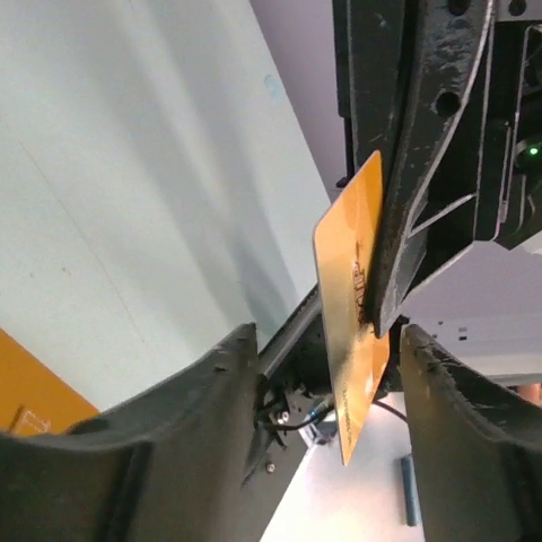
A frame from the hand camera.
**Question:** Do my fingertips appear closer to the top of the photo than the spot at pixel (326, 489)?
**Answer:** Yes

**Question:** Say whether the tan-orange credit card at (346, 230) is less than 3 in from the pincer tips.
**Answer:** Yes

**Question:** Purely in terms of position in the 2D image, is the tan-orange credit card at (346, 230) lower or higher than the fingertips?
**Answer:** Higher

